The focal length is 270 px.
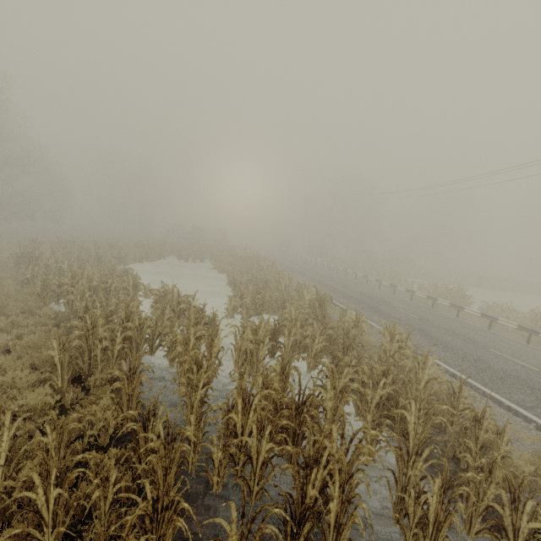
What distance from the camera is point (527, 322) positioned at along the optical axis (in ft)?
49.9

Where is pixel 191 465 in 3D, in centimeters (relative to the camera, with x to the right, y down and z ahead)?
(-145, 357, 496)

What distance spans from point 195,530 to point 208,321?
6.81m

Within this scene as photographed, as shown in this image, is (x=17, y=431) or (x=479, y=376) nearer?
(x=17, y=431)

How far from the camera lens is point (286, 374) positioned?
6.11m

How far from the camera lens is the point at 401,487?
14.6ft

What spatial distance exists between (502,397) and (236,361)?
813 cm

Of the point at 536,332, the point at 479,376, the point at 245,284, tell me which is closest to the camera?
the point at 479,376

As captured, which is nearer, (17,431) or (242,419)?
(242,419)

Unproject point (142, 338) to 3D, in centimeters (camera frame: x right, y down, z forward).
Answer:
(-374, 199, 791)

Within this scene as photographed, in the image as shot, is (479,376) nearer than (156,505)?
No

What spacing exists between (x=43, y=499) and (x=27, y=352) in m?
5.92

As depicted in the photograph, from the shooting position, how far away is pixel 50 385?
21.6 ft

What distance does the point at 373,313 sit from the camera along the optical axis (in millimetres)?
15828

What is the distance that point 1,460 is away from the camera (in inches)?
153

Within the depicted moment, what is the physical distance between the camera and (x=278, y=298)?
48.0ft

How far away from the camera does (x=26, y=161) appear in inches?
1115

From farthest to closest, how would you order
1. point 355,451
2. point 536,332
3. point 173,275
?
point 173,275, point 536,332, point 355,451
